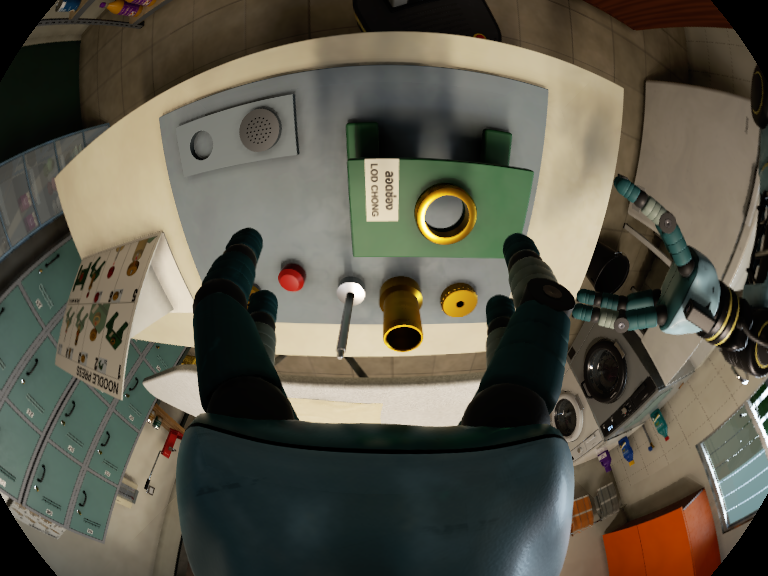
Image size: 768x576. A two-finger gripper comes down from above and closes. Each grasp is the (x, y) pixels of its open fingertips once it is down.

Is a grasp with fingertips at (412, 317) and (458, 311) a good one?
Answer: No

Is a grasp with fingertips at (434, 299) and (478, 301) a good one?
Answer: Yes

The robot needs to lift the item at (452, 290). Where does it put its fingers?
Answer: [[448, 317], [473, 278]]

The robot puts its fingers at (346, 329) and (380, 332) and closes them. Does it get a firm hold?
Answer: No

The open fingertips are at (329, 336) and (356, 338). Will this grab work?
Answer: Yes

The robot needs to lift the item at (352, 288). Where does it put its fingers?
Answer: [[329, 336], [356, 340]]

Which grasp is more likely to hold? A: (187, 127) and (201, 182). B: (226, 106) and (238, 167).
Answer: B

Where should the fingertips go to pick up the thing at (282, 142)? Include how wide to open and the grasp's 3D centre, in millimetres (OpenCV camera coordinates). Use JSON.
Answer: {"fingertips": [[228, 105], [236, 168]], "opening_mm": 90, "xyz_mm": [-202, -200, 267]}

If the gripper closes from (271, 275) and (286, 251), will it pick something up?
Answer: No

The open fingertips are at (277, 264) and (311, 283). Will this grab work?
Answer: Yes

